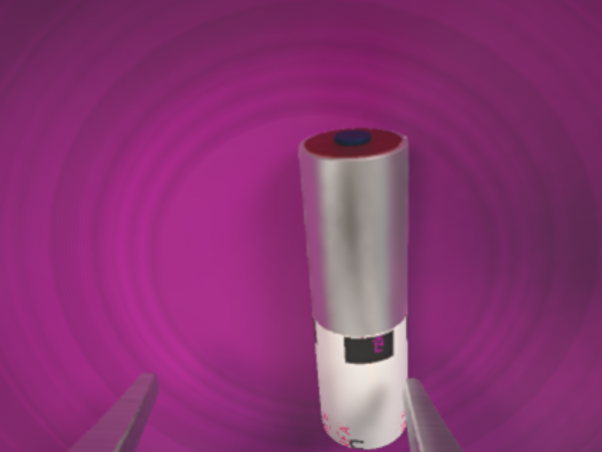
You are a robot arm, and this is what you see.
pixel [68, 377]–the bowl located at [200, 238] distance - 4.7 cm
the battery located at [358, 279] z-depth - 10.6 cm
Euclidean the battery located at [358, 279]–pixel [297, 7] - 5.1 cm
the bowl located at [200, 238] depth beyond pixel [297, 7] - 2.8 cm
